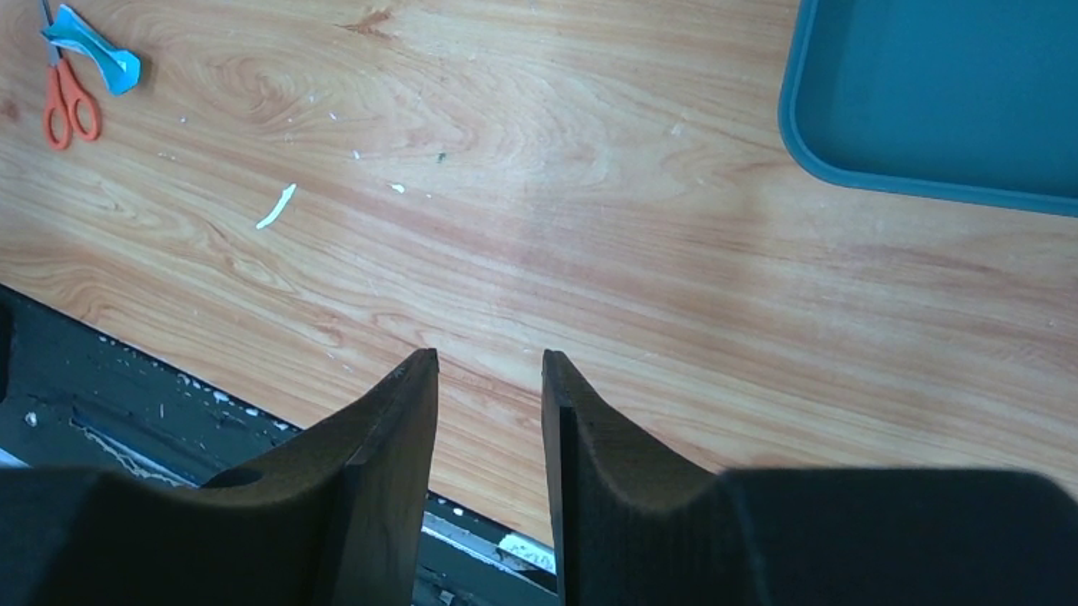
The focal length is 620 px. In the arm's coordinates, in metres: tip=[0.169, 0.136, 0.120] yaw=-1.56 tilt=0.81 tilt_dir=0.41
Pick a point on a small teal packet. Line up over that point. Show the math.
Small teal packet: at (69, 32)
Spot straight below the gripper: (600, 298)
Error right in the image ≈ -0.290 m
Error up in the image ≈ 0.130 m
Image right, in the arm's axes = (cos(yaw), sin(yaw)) = (cos(-1.56), sin(-1.56)) = (0.011, -1.000)
Image up, in the arm's axes = (-sin(yaw), cos(yaw)) = (1.000, 0.011)
Move = error right × image right + error up × image up = -0.290 × (0.011, -1.000) + 0.130 × (1.000, 0.011) = (0.127, 0.291) m
New position = tip + move = (0.169, 0.136) + (0.127, 0.291) = (0.296, 0.427) m
Length of the move = √(0.127² + 0.291²) = 0.318 m
Lined up to begin with (within 0.02 m)? 0.318 ≥ 0.02, so no
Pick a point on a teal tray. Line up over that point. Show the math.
Teal tray: at (954, 93)
Spot straight below the gripper: (600, 298)
Error right in the image ≈ 0.113 m
Error up in the image ≈ 0.073 m
Image right, in the arm's axes = (cos(yaw), sin(yaw)) = (cos(-1.56), sin(-1.56)) = (0.011, -1.000)
Image up, in the arm's axes = (-sin(yaw), cos(yaw)) = (1.000, 0.011)
Move = error right × image right + error up × image up = 0.113 × (0.011, -1.000) + 0.073 × (1.000, 0.011) = (0.074, -0.112) m
New position = tip + move = (0.169, 0.136) + (0.074, -0.112) = (0.243, 0.024) m
Length of the move = √(0.074² + (-0.112)²) = 0.134 m
Lined up to begin with (within 0.02 m)? 0.134 ≥ 0.02, so no
